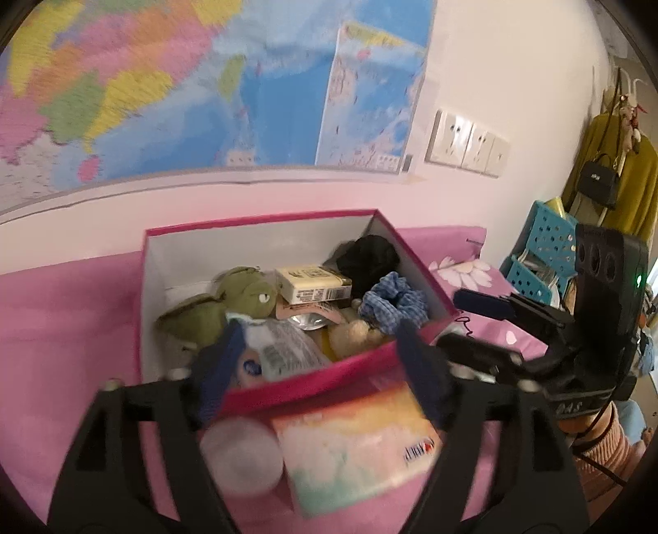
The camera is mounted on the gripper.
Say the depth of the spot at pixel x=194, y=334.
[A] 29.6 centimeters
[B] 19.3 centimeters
B
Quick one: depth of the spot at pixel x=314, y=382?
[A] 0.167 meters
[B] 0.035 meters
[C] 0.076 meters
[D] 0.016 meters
A
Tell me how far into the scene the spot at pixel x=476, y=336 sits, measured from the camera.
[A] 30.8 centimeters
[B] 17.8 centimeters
A
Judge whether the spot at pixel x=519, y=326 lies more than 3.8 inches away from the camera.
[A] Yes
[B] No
A
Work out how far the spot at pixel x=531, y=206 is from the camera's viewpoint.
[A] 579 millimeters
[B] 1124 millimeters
A
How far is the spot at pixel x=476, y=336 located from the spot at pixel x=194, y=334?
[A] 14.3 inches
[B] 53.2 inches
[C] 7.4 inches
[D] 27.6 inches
A
